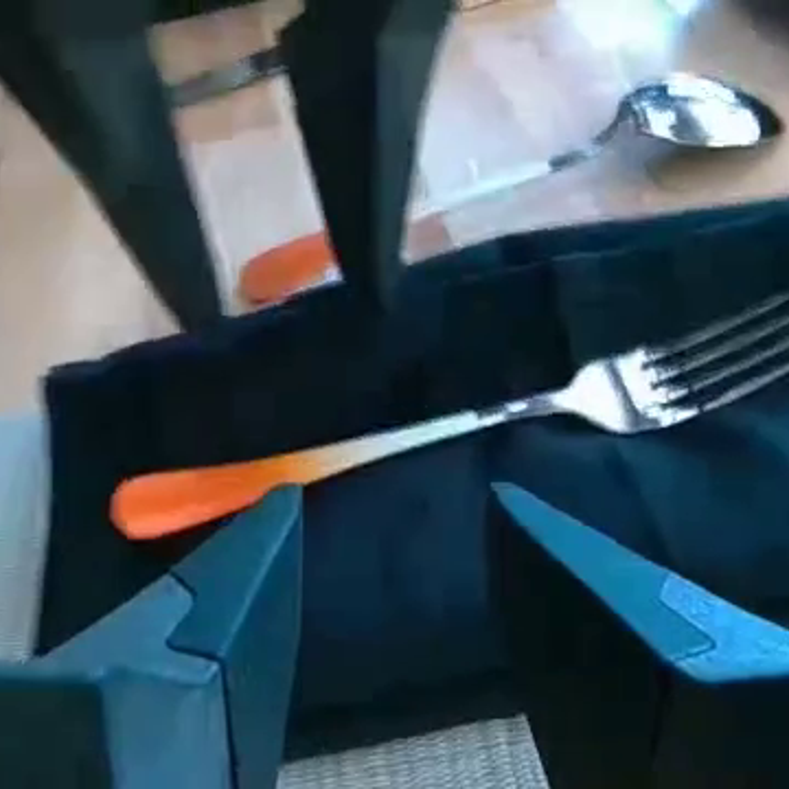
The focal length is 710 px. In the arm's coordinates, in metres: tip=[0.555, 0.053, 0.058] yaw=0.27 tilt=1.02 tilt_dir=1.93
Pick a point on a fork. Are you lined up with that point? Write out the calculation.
Fork: pixel (601, 395)
Spot straight below the gripper: (425, 636)
Error right in the image ~ 0.049 m
Error up in the image ~ 0.057 m
Image right, in the arm's axes = (cos(yaw), sin(yaw)) = (cos(0.27), sin(0.27)) = (0.964, 0.267)
Image up, in the arm's axes = (-sin(yaw), cos(yaw)) = (-0.267, 0.964)
Move = error right * image right + error up * image up = 0.049 * (0.964, 0.267) + 0.057 * (-0.267, 0.964) = (0.032, 0.068) m
Goal = tip + move = (0.555, 0.053) + (0.032, 0.068) = (0.587, 0.121) m
Distance to move = sqrt(0.032**2 + 0.068**2) = 0.075 m
Lined up (within 0.02 m)? 0.075 >= 0.02, so no
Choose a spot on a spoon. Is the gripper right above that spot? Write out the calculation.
Spoon: pixel (667, 110)
Spot straight below the gripper: (425, 636)
Error right in the image ~ 0.100 m
Error up in the image ~ 0.183 m
Image right, in the arm's axes = (cos(yaw), sin(yaw)) = (cos(0.27), sin(0.27)) = (0.964, 0.267)
Image up, in the arm's axes = (-sin(yaw), cos(yaw)) = (-0.267, 0.964)
Move = error right * image right + error up * image up = 0.100 * (0.964, 0.267) + 0.183 * (-0.267, 0.964) = (0.048, 0.203) m
Goal = tip + move = (0.555, 0.053) + (0.048, 0.203) = (0.603, 0.256) m
Distance to move = sqrt(0.048**2 + 0.203**2) = 0.209 m
Lined up (within 0.02 m)? 0.209 >= 0.02, so no
